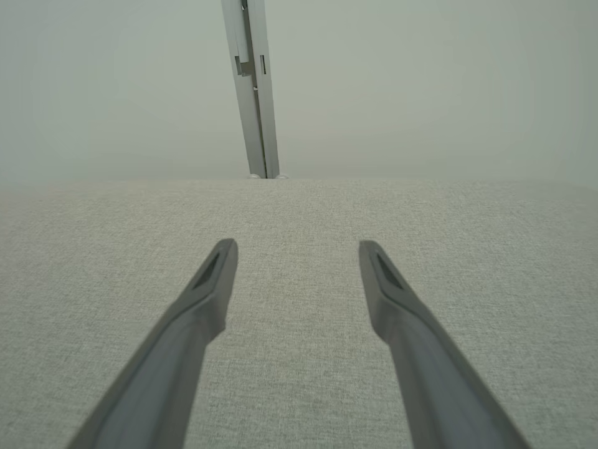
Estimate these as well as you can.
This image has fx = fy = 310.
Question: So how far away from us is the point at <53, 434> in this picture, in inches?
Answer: It's roughly 6.7 inches from the lens.

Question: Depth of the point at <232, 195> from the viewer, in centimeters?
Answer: 39.6 centimeters or so.

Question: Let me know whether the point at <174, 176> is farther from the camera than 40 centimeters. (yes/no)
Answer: yes

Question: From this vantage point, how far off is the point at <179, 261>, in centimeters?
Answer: Maybe 28.2 centimeters.

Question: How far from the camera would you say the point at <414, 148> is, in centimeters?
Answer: I'd estimate 68.6 centimeters.

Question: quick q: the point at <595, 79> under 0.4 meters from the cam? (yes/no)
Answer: no

